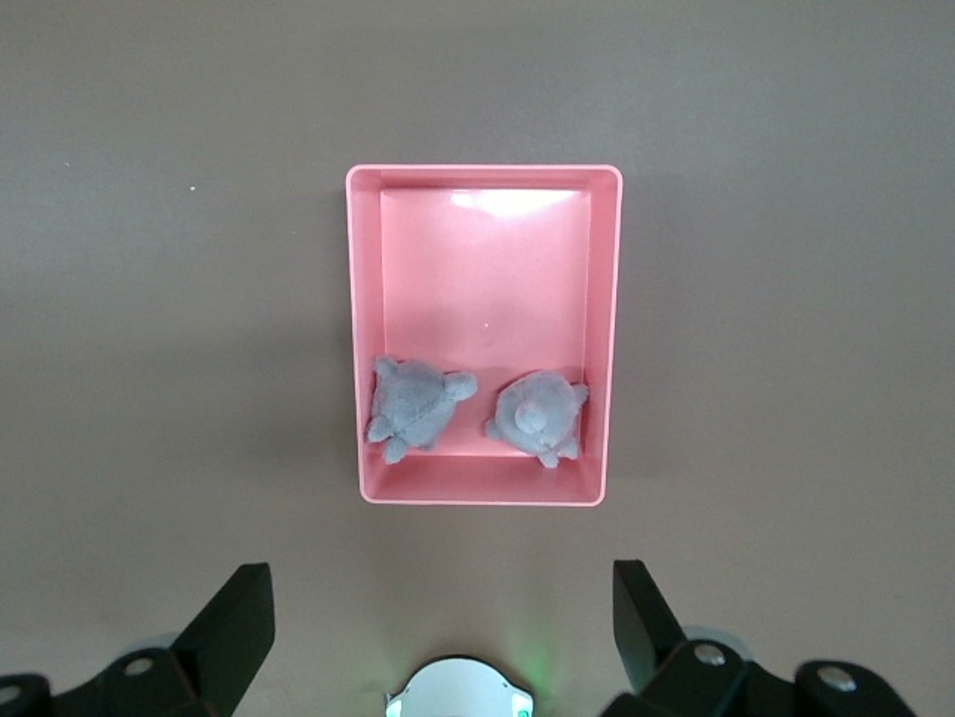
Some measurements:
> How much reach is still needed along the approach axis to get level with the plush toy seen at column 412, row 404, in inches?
16.3 inches
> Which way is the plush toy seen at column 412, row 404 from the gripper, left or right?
left
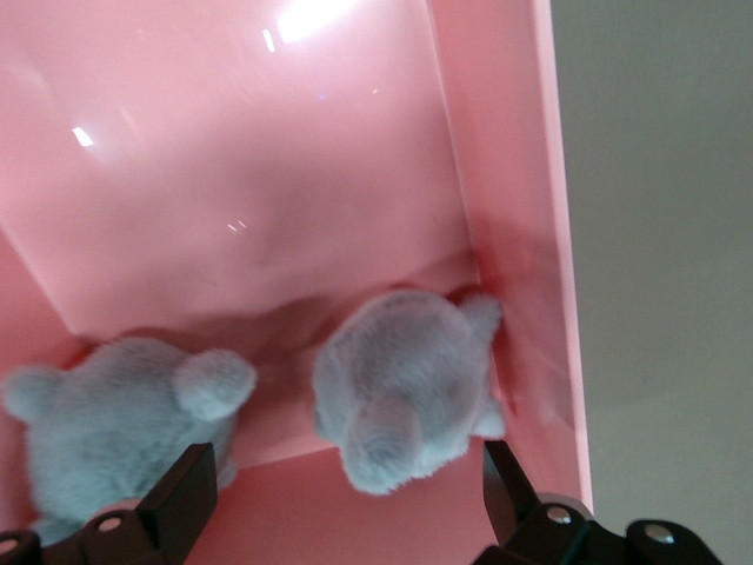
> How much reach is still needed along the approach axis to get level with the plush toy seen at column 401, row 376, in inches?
1.3 inches
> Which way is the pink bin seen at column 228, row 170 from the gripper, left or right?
left
